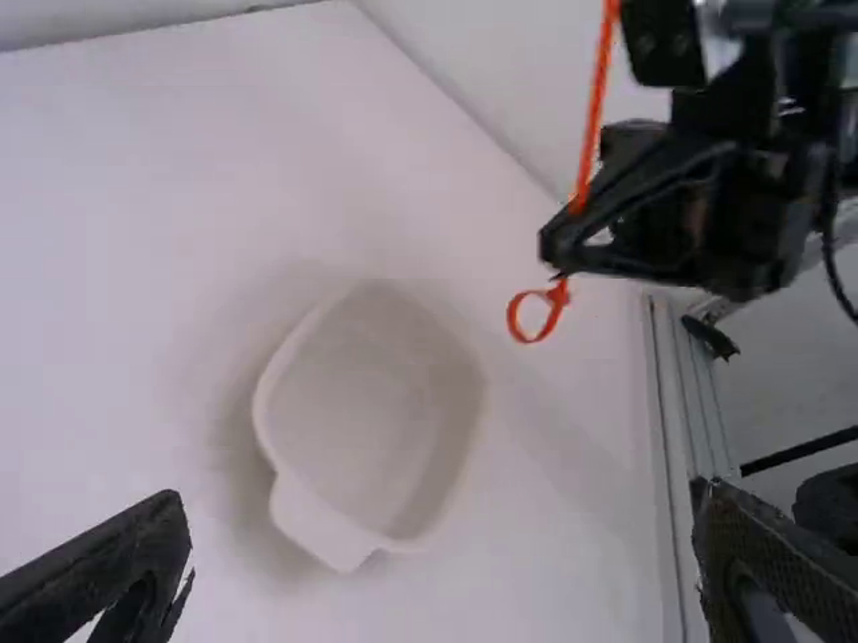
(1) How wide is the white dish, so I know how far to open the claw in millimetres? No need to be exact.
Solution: 141
